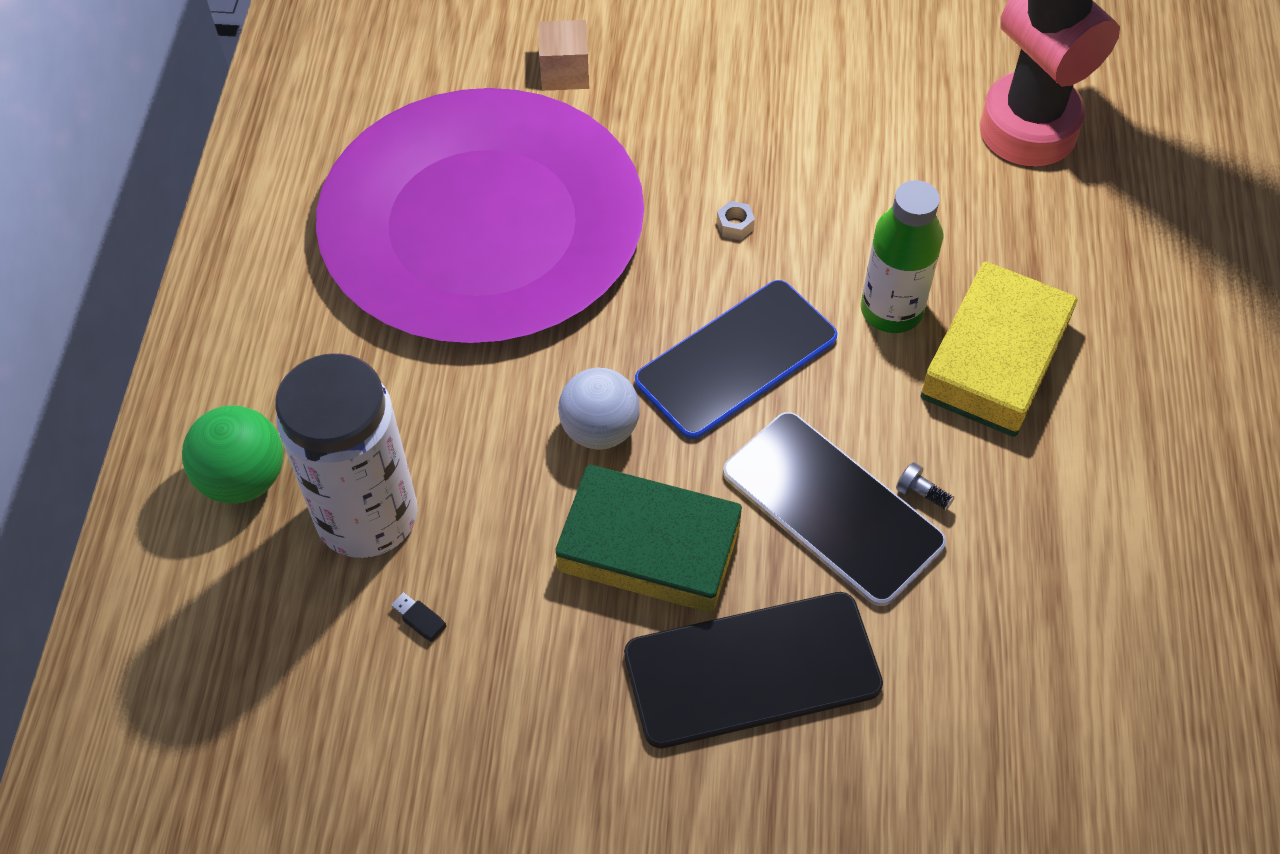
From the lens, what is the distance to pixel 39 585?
1.38 m

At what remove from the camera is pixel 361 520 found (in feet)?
3.27

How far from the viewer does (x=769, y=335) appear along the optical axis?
1132 millimetres

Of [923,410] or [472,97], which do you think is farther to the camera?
[472,97]

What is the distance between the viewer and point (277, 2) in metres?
1.33

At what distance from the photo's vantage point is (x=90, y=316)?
1441 millimetres

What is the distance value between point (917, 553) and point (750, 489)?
12.1cm

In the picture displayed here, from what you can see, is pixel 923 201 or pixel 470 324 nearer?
pixel 923 201

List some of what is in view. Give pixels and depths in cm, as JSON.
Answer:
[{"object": "bolt", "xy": [922, 486], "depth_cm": 105.6}, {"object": "cube", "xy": [563, 55], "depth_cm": 124.0}]

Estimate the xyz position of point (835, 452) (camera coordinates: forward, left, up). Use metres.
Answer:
(1.080, -0.136, -0.018)

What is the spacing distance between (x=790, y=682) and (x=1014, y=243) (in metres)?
0.41

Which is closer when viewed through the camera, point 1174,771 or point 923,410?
point 1174,771

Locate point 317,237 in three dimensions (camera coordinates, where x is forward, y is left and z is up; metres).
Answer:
(1.169, 0.243, 0.143)

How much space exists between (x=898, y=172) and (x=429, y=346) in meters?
0.40

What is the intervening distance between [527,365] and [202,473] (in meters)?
0.24

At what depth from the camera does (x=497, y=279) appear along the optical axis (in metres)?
1.17

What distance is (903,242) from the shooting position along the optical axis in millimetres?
1063

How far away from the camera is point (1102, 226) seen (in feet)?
3.92
